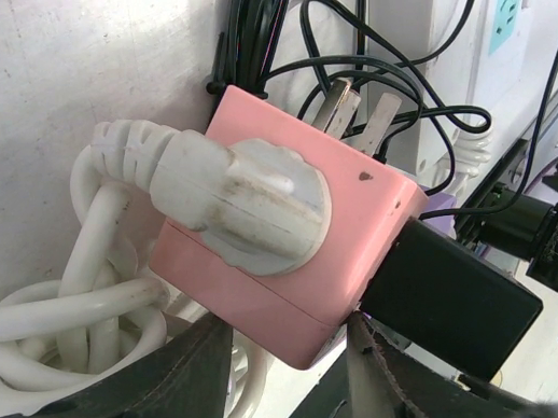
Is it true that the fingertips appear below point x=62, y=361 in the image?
no
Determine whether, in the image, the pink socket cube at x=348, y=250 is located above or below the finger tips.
above
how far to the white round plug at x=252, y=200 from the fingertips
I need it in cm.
around 5.7 centimetres
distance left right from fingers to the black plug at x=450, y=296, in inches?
1.9 inches to the right
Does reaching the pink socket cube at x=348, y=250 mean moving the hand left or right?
right
